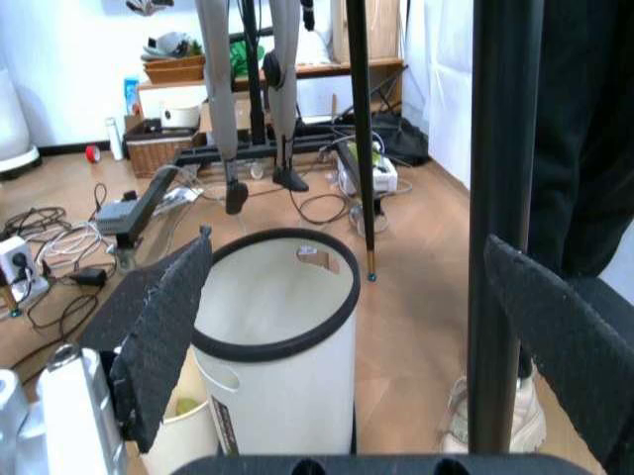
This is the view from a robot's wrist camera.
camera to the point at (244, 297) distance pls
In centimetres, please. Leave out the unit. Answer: 51.6
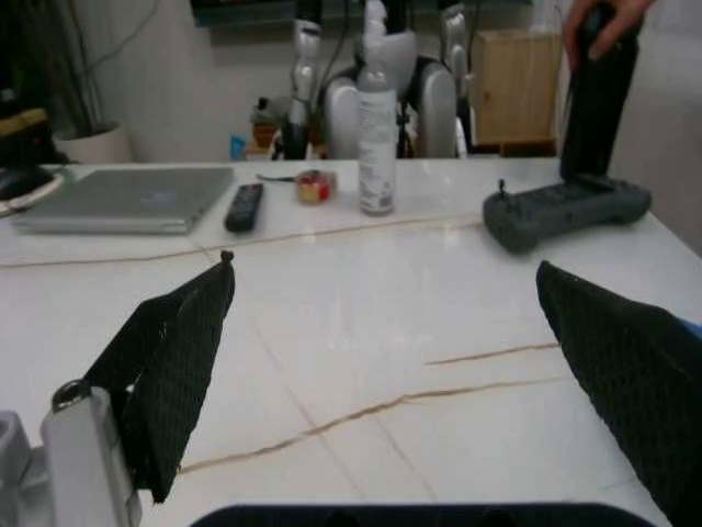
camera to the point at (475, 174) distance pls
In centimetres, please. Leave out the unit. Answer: 64.2
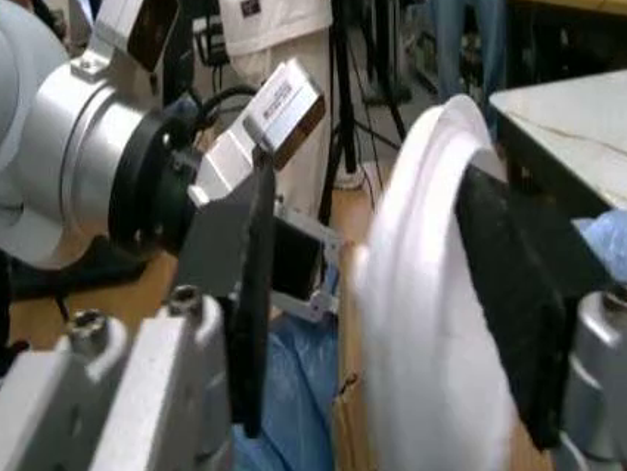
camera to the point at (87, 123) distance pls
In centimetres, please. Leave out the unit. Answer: 25.9
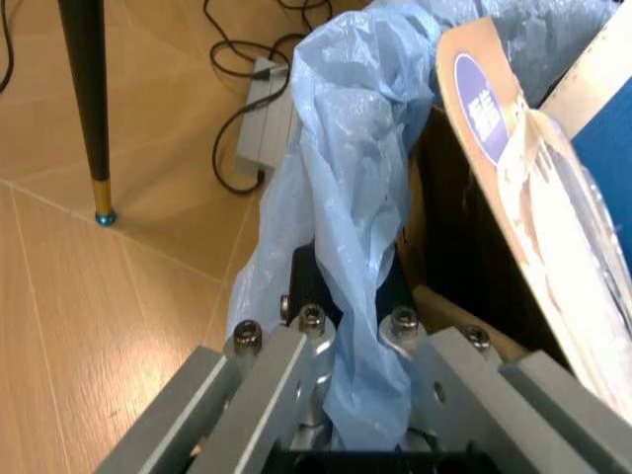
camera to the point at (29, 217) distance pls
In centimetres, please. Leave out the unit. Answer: 56.1
